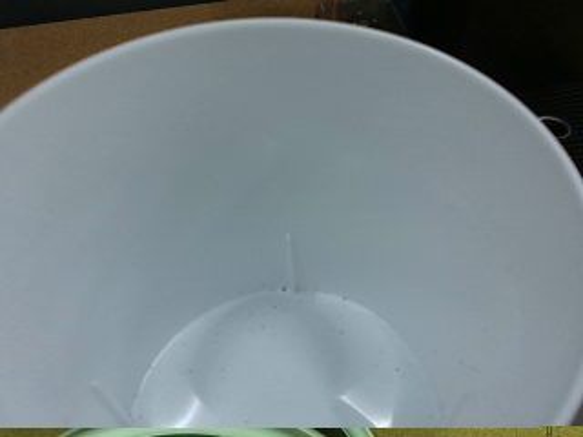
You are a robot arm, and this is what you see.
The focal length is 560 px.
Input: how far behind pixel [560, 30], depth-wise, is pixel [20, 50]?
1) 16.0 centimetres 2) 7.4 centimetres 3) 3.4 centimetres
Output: 1
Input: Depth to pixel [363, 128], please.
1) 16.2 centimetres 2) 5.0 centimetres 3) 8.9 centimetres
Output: 3
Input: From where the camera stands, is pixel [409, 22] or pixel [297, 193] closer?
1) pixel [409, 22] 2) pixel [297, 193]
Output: 2
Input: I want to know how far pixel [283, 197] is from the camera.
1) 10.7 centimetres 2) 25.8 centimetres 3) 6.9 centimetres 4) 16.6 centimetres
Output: 1
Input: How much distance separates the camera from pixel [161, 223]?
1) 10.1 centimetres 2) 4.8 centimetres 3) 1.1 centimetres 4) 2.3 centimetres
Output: 1
